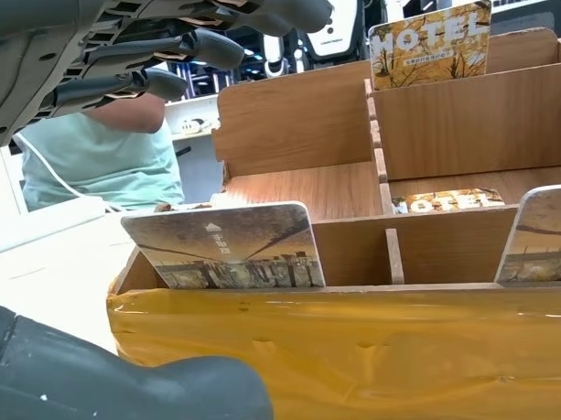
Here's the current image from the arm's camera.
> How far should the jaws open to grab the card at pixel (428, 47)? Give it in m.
The card at pixel (428, 47): about 0.034 m.
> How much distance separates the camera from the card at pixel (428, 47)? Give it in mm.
It's roughly 193 mm from the lens.
